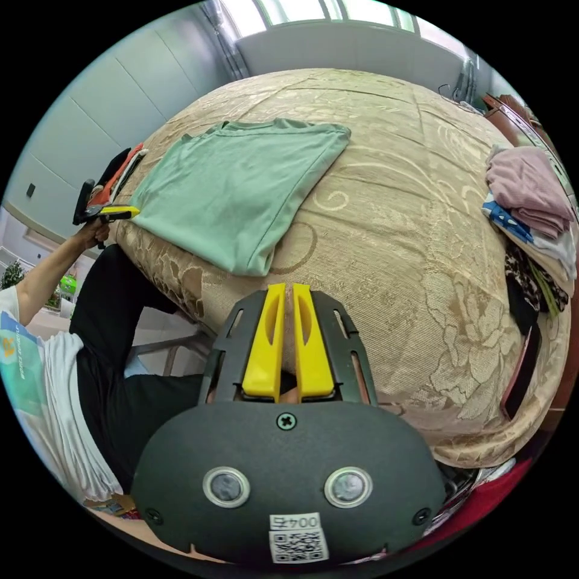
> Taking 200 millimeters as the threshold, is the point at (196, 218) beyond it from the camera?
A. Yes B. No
A
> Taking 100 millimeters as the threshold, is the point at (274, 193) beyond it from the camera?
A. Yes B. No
A
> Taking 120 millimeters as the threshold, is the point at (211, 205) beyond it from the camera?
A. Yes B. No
A
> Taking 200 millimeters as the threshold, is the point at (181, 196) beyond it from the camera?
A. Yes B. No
A
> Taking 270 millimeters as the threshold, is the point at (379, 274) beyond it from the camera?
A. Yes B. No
B
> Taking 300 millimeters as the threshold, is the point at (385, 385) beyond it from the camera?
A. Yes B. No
B
